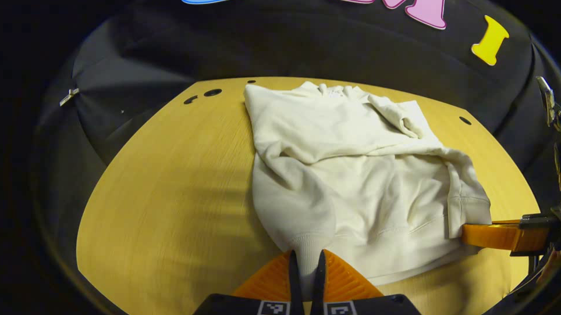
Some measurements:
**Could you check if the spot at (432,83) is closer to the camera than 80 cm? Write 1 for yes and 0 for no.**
1

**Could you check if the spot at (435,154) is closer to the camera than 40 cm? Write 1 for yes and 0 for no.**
1

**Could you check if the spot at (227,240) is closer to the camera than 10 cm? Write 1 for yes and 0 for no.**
0

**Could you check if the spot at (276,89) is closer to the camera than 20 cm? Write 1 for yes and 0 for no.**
0

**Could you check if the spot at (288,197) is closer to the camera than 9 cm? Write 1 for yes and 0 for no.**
0

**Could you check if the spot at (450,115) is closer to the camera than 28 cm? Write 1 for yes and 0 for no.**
0

